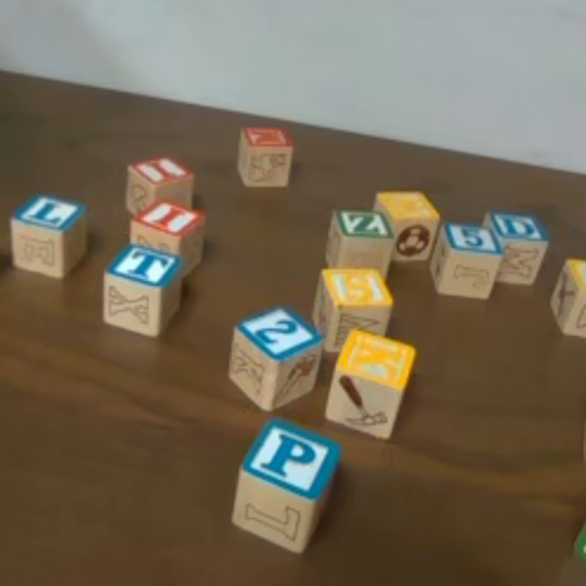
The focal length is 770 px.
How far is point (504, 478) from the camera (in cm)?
32.3
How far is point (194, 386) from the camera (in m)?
0.351
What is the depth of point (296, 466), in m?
0.275
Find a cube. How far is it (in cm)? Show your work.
Position in the image: (287, 466)
Edges: (263, 537), (303, 431)
Size in the image = sqrt((303 - 263)^2 + (537 - 431)^2) = 113 px
Physical size: about 4.1 cm
Depth = focal length * physical size / size in the image = 770 * 4.1 / 113 = 27.9 cm
